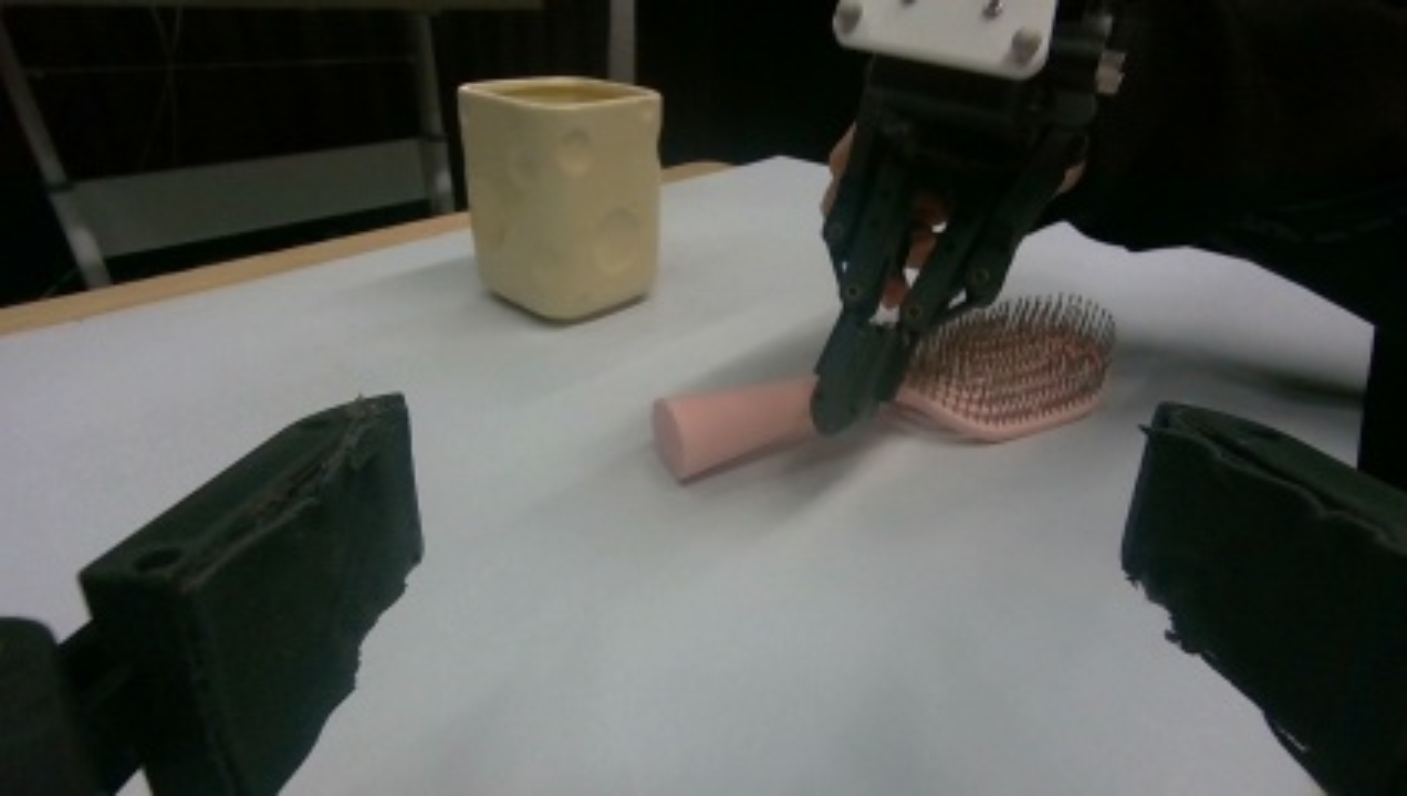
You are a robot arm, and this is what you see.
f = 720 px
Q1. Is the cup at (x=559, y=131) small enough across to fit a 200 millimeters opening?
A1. Yes

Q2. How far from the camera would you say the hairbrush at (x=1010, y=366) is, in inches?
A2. Depth: 12.9 inches.

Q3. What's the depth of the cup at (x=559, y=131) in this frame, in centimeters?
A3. It's 32.6 centimeters away.

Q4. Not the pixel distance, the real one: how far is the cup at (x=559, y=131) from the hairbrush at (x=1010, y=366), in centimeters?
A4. Roughly 23.1 centimeters.

